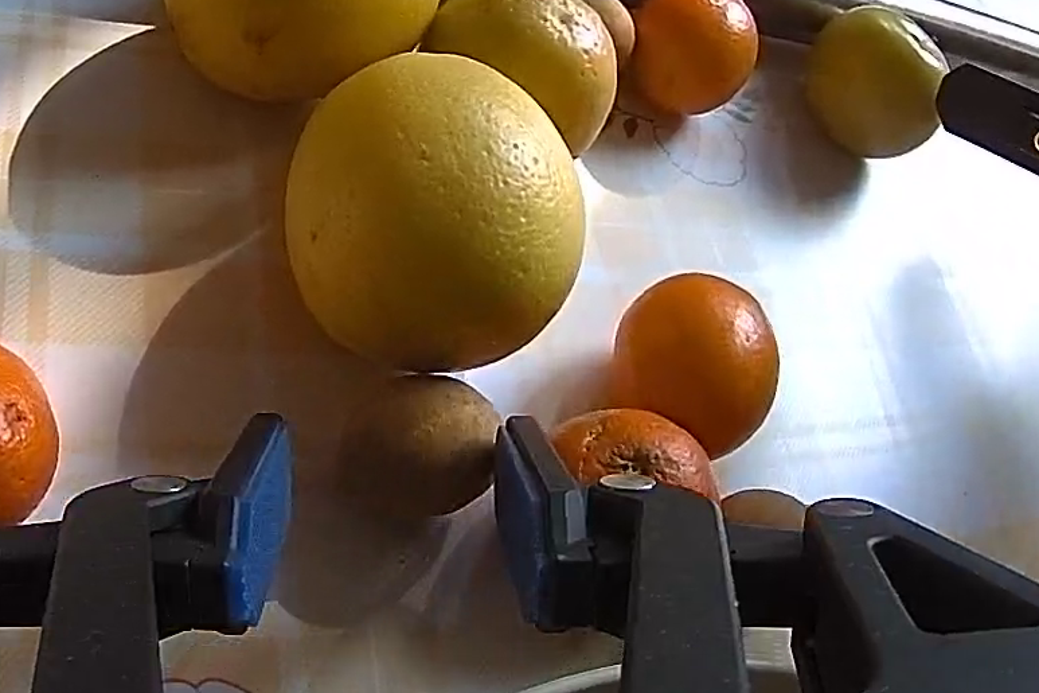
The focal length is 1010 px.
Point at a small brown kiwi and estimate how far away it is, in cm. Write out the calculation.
Position in the image: (418, 447)
Edges: (407, 518), (429, 376)
Span in the image = sqrt((429 - 407)**2 + (518 - 376)**2) = 144 px
Real span ~ 2.6 cm
Depth = focal length * real span / span in the image = 1010 * 2.6 / 144 = 18.2 cm
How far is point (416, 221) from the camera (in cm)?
16.0
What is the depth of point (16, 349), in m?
0.170
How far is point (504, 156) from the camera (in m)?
0.165
